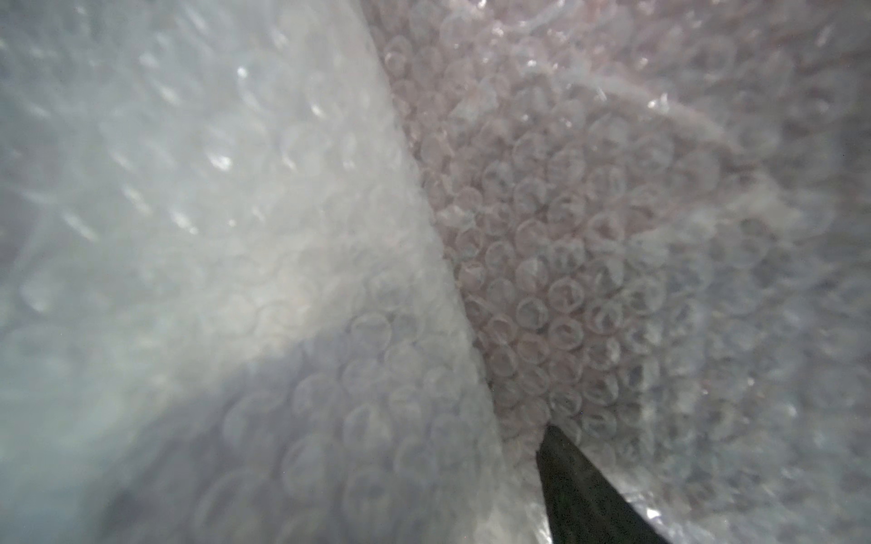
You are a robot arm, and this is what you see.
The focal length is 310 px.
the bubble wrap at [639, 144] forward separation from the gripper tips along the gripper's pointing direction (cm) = 1.7
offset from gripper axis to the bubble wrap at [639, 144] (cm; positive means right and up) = +5.1, +8.0
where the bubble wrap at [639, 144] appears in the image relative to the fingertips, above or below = above
